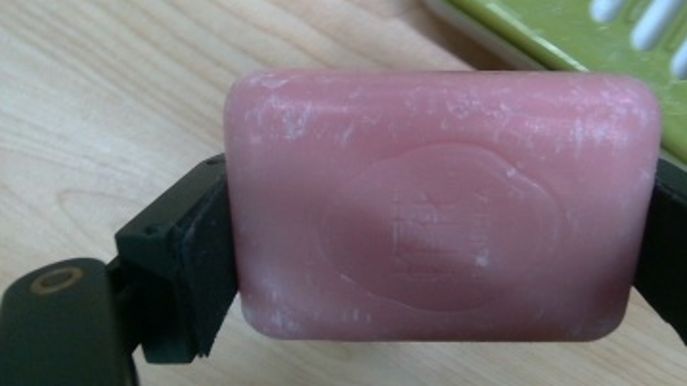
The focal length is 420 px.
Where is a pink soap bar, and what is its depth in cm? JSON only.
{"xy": [441, 190], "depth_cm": 6.7}
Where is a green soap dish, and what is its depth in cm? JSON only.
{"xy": [672, 6], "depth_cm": 13.7}
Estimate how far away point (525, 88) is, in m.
0.07
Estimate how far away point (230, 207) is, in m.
0.07
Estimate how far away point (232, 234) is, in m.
0.08
